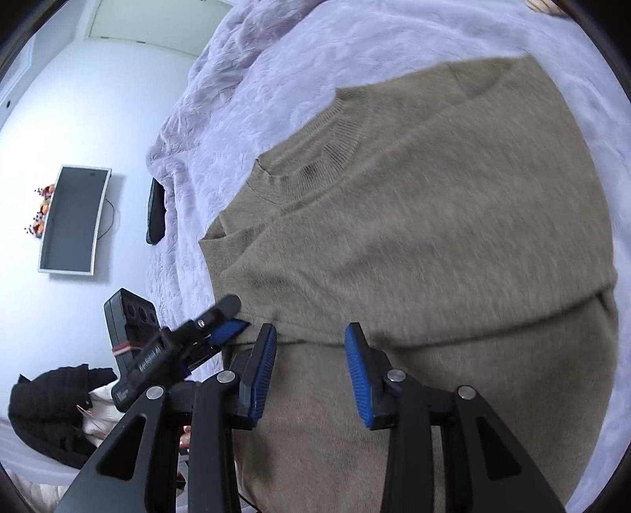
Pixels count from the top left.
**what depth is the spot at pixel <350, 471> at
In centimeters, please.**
approx. 15.4cm

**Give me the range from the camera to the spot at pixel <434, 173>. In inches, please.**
approx. 5.3in

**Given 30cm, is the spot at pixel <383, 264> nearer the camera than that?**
yes

